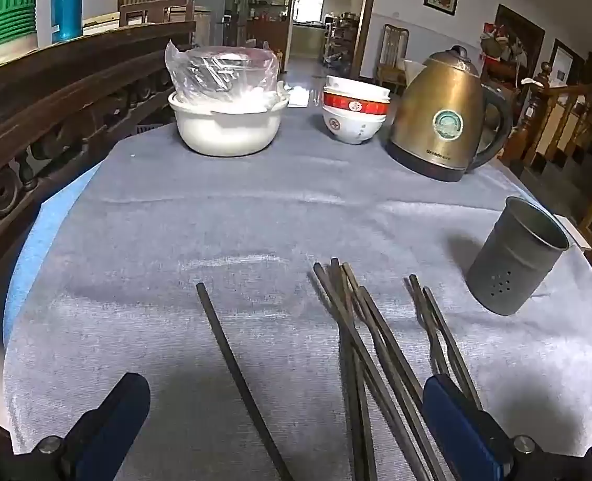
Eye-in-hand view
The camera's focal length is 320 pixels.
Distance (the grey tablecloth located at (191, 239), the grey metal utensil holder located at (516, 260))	31.6 centimetres
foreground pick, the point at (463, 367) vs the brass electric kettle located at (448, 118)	the point at (463, 367)
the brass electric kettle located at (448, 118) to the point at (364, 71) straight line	432.9 centimetres
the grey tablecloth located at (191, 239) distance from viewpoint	30.9 centimetres
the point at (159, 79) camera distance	64.2 centimetres
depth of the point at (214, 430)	17.2 centimetres
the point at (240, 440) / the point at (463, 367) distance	18.8 centimetres
